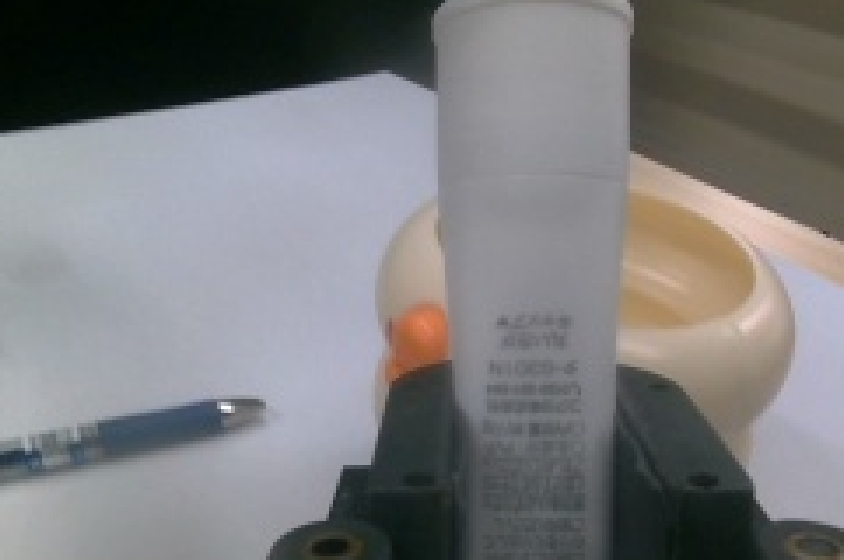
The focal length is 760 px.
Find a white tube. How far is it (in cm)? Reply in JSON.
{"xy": [530, 33], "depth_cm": 8.4}
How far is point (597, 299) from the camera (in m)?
0.089
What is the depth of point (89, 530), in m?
0.223
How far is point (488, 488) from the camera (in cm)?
9.1
